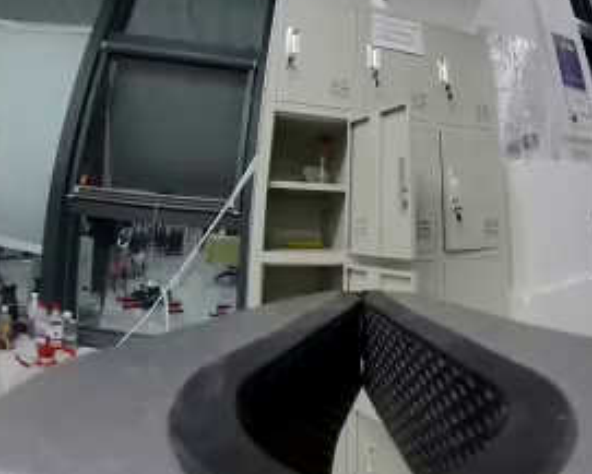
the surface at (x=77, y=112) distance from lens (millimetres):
1492
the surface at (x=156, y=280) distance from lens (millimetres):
1812
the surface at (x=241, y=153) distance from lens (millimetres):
1657
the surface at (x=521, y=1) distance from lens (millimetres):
1625
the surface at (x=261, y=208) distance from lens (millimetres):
973
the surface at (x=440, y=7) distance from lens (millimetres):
1521
